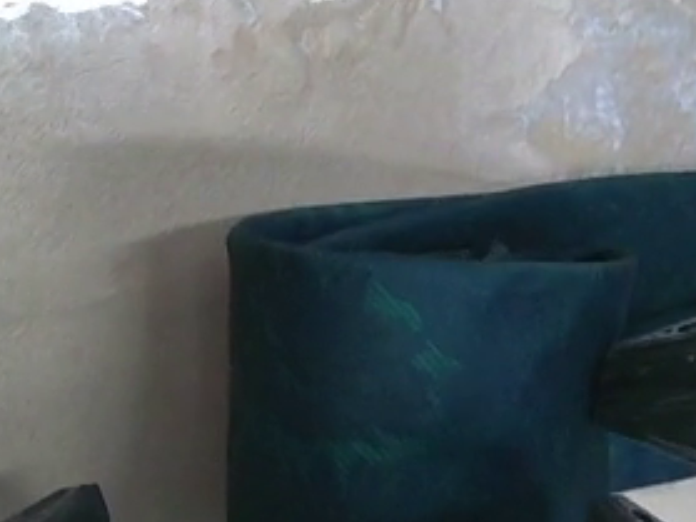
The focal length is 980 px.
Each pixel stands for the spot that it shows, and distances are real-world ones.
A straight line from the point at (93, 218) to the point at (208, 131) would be one inch long.
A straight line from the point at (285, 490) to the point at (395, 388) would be one inch long.
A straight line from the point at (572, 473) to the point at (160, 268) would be three inches long.
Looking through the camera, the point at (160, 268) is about seven inches away.
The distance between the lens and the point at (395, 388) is six inches.
